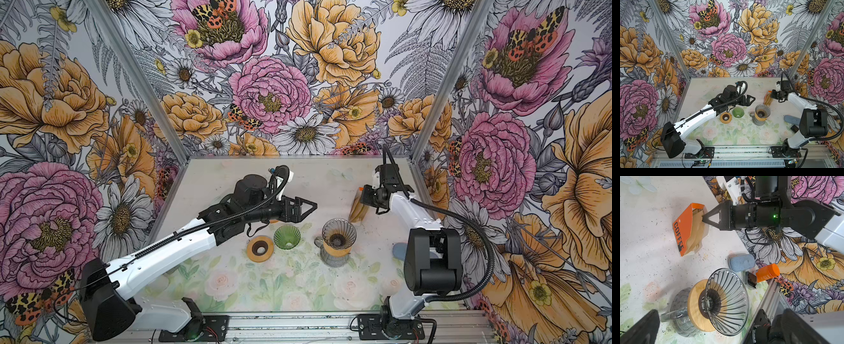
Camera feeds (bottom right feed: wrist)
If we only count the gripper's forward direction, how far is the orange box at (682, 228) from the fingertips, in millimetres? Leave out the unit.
306

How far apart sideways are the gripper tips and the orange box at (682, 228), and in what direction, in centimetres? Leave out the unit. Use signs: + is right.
-11.4

